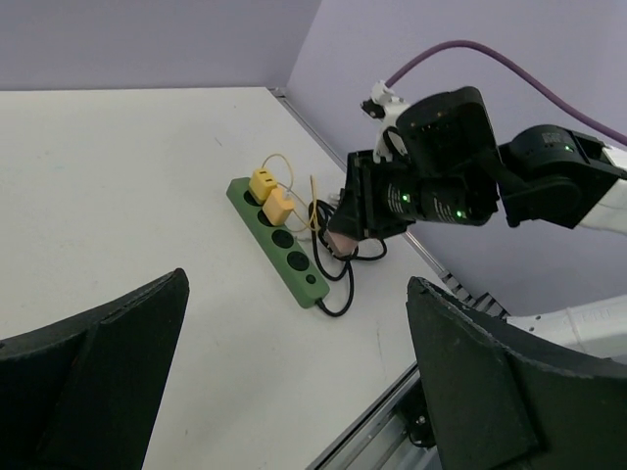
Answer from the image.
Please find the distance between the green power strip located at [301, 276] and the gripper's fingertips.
The gap between the jaw tips and the green power strip located at [301, 276] is about 43.0 centimetres.
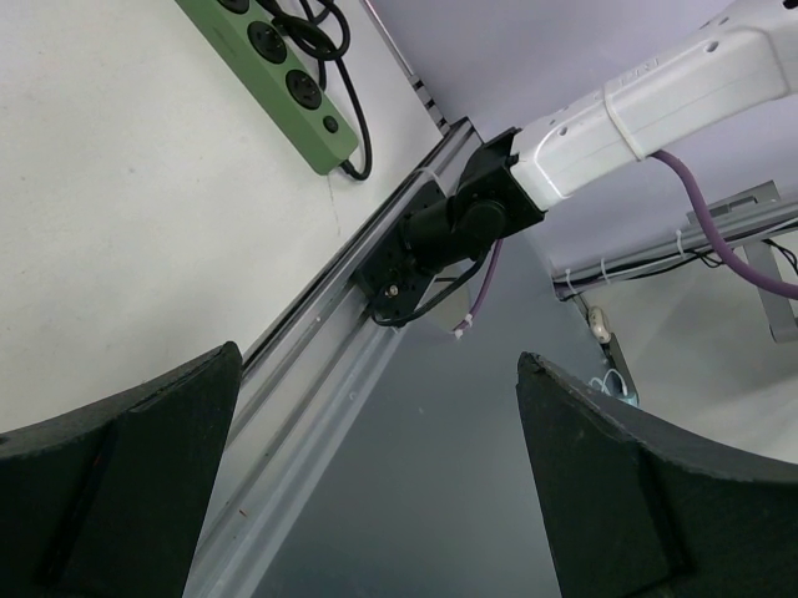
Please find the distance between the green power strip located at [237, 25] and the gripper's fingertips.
The gap between the jaw tips and the green power strip located at [237, 25] is about 34.7 centimetres.
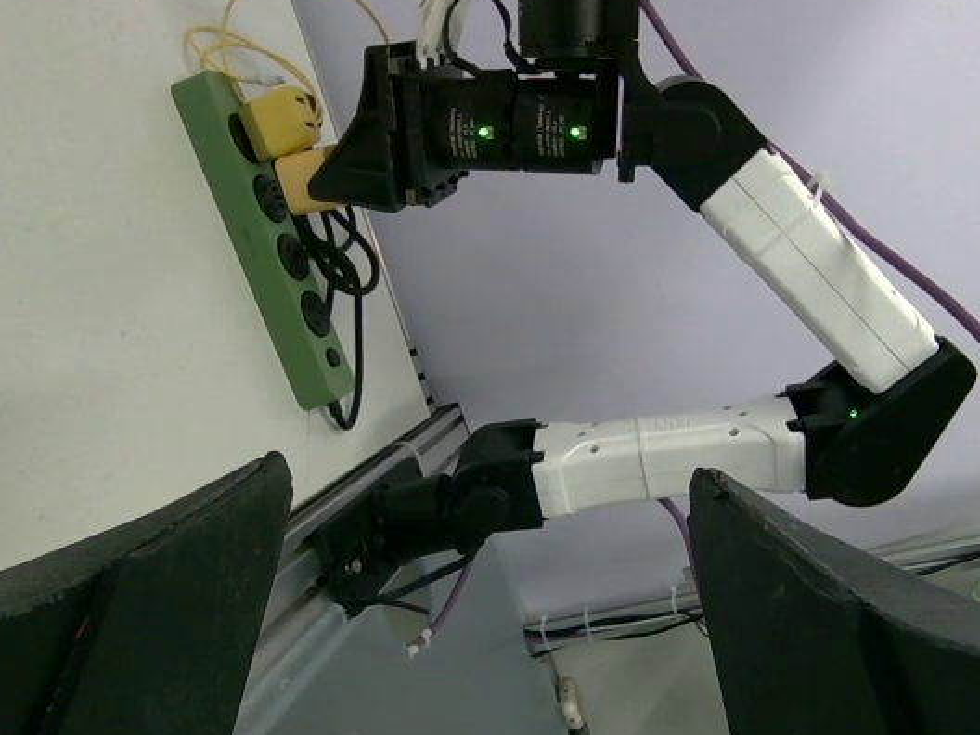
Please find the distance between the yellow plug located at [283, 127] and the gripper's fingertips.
The gap between the jaw tips and the yellow plug located at [283, 127] is about 44.3 centimetres.
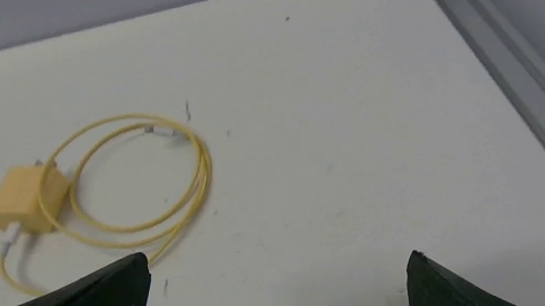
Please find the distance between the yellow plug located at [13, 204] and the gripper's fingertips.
The gap between the jaw tips and the yellow plug located at [13, 204] is about 24.5 centimetres.
